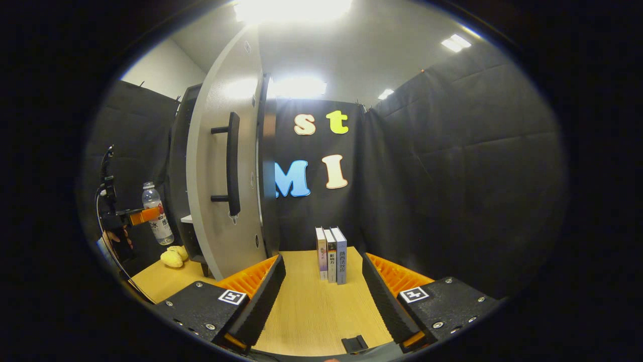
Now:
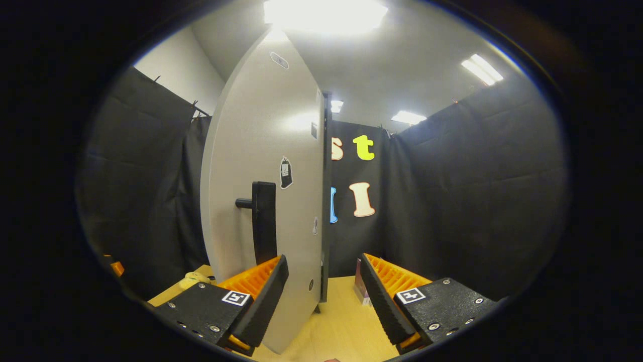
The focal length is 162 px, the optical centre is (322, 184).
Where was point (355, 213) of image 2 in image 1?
[328, 185]
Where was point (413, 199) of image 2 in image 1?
[386, 169]
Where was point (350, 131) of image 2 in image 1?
[324, 107]
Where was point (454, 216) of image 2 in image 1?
[427, 185]
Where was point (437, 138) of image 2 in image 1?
[407, 105]
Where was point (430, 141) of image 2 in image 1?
[400, 110]
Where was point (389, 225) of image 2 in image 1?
[363, 196]
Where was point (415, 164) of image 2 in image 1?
[387, 134]
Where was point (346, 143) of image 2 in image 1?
[319, 118]
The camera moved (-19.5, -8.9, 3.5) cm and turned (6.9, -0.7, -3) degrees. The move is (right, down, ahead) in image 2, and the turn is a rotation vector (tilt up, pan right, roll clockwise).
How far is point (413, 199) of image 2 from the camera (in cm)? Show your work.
In image 1: (386, 169)
Lens distortion: too large to triangulate
Depth by eye ≈ 105.3 cm
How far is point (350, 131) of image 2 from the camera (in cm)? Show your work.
In image 1: (324, 107)
Lens distortion: too large to triangulate
Depth by eye ≈ 141.8 cm
